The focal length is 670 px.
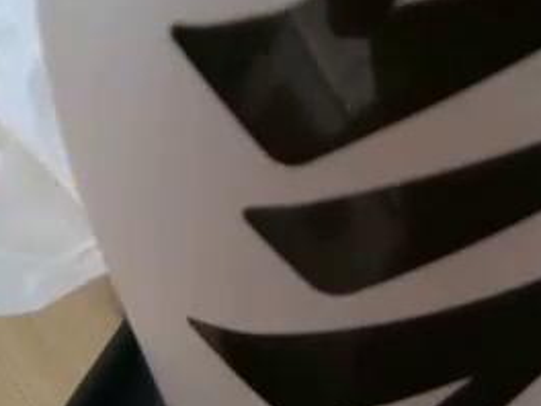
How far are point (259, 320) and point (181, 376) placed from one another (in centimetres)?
1.5

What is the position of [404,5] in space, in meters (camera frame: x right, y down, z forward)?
(0.009, -0.012, 0.043)

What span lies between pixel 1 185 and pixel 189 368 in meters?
0.173

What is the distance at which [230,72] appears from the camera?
4.8 centimetres

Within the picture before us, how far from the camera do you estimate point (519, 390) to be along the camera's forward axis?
0.055m

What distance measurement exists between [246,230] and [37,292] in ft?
0.532

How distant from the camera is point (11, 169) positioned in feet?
0.730

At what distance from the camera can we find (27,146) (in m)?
0.205

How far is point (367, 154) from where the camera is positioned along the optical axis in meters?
0.047

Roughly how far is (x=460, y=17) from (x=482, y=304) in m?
0.022

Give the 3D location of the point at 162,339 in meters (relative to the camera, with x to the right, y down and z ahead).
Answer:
(-0.010, 0.013, 0.067)

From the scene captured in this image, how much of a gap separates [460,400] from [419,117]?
1.02 inches

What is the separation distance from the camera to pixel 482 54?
0.141ft

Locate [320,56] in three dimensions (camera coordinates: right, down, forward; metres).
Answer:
(0.004, -0.010, 0.045)

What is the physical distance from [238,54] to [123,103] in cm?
1.2

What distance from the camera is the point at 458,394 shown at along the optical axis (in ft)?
0.183

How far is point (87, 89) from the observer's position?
5.7 centimetres

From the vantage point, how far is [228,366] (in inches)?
2.44
